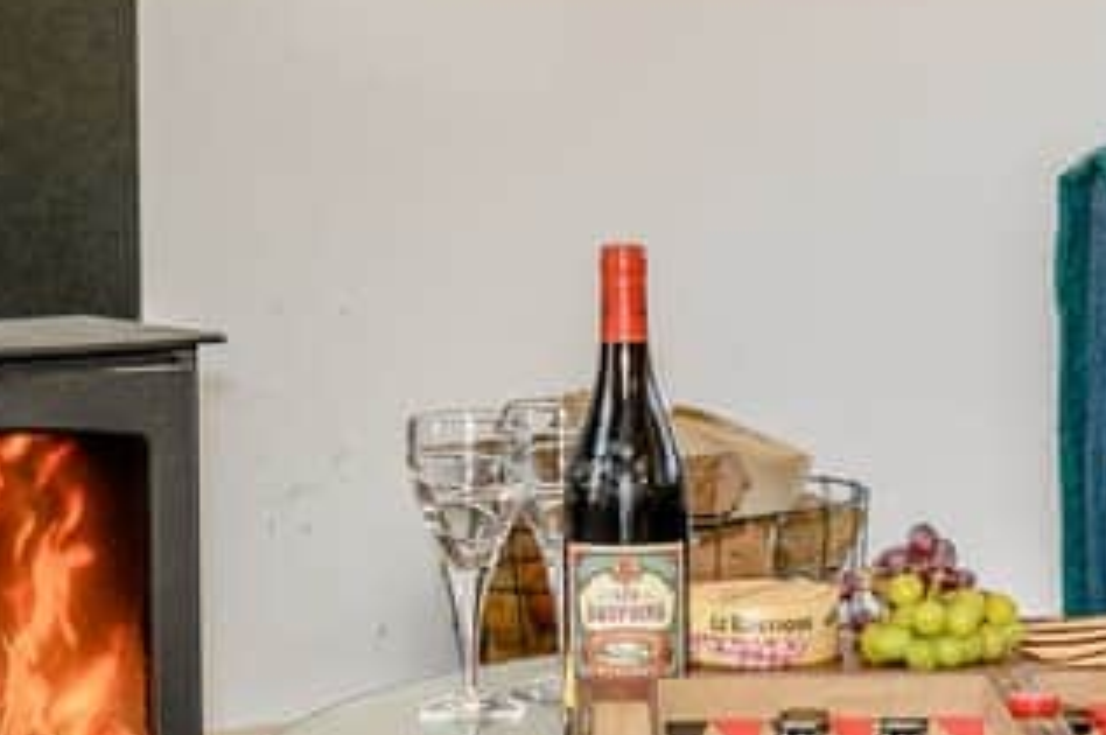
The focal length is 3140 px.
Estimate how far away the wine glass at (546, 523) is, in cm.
213.5
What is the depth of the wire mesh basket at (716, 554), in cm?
318.4
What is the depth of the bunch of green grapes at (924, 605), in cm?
203.3
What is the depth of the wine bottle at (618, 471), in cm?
208.8
